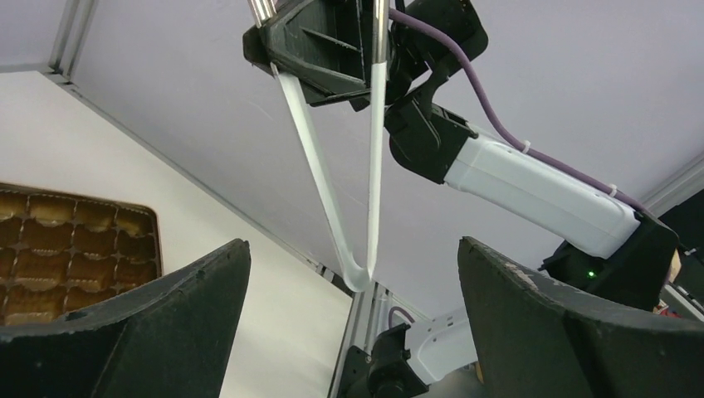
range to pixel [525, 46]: 57.5 cm
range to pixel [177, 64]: 67.0 cm
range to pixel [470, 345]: 42.4 cm
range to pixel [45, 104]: 57.8 cm
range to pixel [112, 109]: 72.5 cm
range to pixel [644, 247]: 33.0 cm
